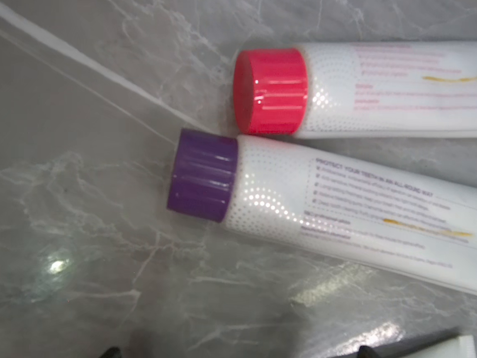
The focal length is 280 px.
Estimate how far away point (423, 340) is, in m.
0.124
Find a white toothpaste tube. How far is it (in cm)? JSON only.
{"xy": [453, 235], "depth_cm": 10.9}
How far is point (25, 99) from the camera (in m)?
0.103
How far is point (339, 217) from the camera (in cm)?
9.2
